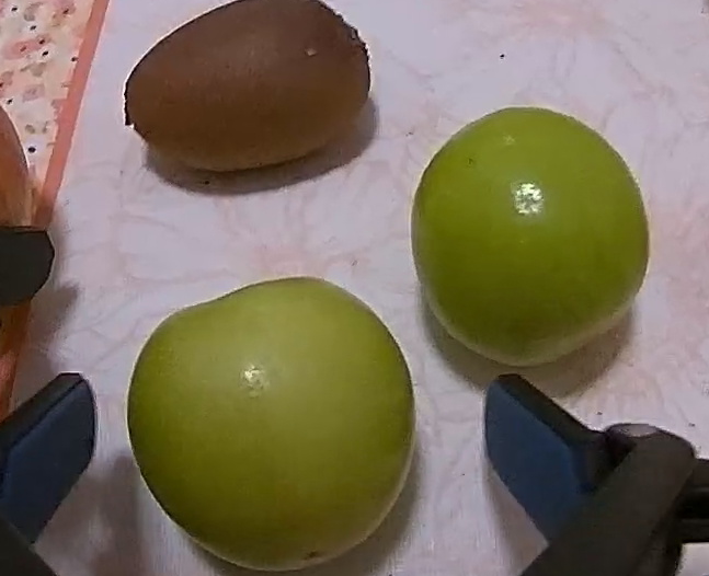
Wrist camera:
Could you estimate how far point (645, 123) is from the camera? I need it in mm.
About 224 mm.
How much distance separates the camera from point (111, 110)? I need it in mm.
About 240 mm.
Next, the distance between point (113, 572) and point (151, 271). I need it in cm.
About 7.9 cm.
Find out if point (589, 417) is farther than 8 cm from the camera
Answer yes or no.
Yes.
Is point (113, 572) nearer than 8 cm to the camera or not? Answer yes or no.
No.
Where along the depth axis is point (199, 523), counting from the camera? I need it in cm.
About 12.4 cm.
